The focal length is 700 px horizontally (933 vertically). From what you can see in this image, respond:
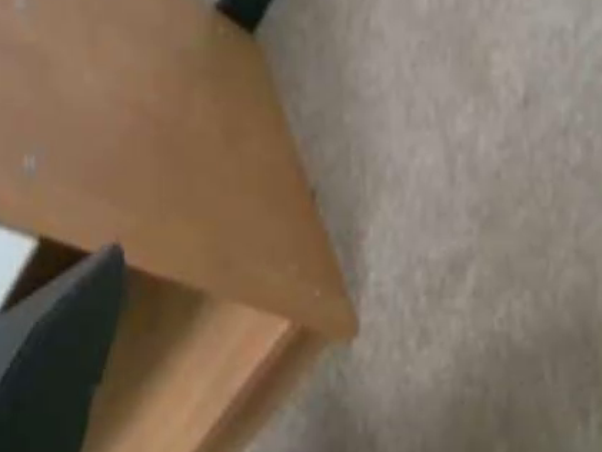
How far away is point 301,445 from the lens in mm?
609

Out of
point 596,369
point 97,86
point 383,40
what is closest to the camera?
point 596,369

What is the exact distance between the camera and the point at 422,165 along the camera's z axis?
0.58m

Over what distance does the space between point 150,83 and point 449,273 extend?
267mm

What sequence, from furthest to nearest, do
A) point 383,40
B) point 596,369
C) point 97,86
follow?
point 383,40, point 97,86, point 596,369

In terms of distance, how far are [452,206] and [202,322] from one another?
23.4cm

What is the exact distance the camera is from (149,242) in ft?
1.52

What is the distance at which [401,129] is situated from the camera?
604 mm

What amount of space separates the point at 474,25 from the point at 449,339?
199 millimetres

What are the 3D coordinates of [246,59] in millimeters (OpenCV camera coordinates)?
(-56, -133, 735)

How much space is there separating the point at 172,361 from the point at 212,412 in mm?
70

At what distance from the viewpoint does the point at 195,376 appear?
624 mm

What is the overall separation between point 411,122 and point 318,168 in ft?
0.35

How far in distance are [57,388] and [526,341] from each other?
42.3 centimetres

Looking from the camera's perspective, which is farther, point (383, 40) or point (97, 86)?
point (383, 40)

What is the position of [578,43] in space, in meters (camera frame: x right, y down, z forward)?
(0.206, -0.102, 0.499)

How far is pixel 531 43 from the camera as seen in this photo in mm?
528

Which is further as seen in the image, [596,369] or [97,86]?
[97,86]

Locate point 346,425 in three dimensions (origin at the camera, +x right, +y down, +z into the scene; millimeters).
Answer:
(38, 121, 579)

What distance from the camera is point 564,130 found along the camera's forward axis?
0.49 meters

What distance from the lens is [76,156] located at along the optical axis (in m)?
0.46

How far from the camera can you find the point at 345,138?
65.0 centimetres
